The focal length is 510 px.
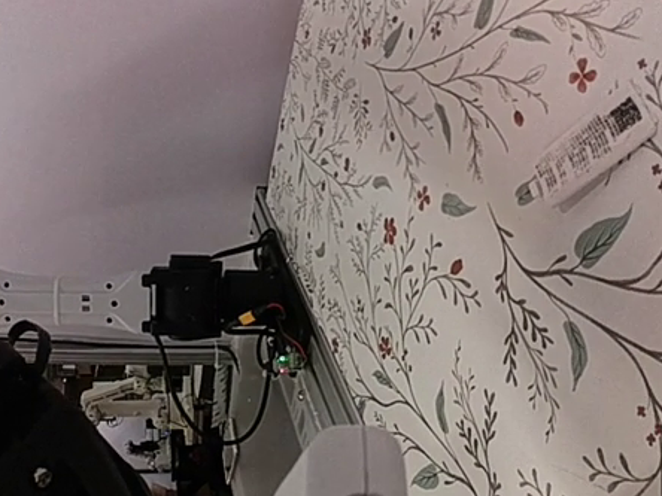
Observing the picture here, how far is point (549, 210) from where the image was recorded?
0.20 meters

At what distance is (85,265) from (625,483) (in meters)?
0.74

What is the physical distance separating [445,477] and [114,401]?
129.1cm

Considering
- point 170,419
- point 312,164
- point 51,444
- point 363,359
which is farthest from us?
point 170,419

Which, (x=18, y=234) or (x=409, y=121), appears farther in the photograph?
(x=18, y=234)

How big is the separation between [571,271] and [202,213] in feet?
2.01

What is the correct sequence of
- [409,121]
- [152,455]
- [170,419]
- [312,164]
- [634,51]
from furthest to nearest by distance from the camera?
[152,455] → [170,419] → [312,164] → [409,121] → [634,51]

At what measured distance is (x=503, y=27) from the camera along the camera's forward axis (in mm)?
227

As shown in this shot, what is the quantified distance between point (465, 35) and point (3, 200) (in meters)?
0.65

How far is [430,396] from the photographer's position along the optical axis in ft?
0.91

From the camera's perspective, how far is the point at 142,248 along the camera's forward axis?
0.72m

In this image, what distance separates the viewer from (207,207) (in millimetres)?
725

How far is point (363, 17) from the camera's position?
0.40 metres

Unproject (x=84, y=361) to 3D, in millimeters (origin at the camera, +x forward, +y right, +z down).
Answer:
(752, -404, 181)

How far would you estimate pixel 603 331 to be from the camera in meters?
0.17

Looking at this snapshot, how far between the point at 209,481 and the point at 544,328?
4.08 m

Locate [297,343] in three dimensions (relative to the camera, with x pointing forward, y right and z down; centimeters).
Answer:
(48.8, -3.3, 9.2)

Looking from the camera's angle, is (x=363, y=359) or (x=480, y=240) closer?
(x=480, y=240)

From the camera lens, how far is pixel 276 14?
60.8 centimetres

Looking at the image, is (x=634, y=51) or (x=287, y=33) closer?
(x=634, y=51)

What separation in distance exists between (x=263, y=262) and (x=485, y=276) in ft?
1.33

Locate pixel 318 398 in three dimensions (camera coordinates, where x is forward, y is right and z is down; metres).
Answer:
(0.450, -0.011, 0.137)

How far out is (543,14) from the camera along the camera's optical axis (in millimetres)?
199
